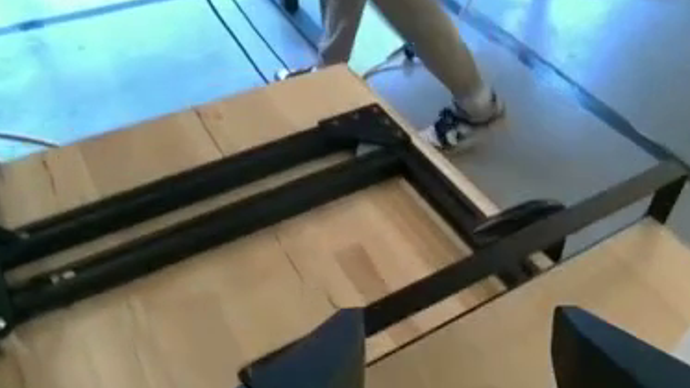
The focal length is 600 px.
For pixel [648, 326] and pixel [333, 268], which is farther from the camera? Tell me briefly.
Pixel [333, 268] is the farther one.
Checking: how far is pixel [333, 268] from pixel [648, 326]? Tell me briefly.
257mm or so.
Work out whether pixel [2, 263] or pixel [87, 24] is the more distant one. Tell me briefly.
Pixel [87, 24], by depth.
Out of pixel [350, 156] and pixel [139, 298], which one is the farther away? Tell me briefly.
That's pixel [350, 156].
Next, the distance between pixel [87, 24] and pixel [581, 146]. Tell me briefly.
Looks like 1924mm.
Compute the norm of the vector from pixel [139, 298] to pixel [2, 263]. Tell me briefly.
It's about 91mm.
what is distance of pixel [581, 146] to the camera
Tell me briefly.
The depth is 1868mm.
